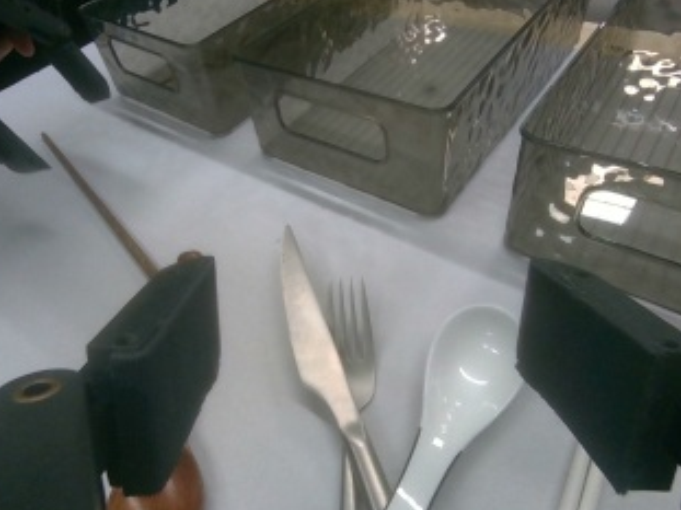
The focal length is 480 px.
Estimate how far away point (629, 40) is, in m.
0.371
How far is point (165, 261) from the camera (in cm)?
29.9
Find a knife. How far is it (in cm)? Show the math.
Location: (312, 340)
Edge pixels: (302, 381), (343, 366)
Size in the image = √((343 - 302)² + (381 - 366)²) = 44 px
Actual size ≈ 2.0 cm
Depth = focal length · actual size / size in the image = 480 · 2.0 / 44 = 21.8 cm
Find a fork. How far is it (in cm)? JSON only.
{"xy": [351, 316], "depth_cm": 25.3}
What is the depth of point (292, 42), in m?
0.342
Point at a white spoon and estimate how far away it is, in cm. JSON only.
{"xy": [471, 384], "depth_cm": 20.7}
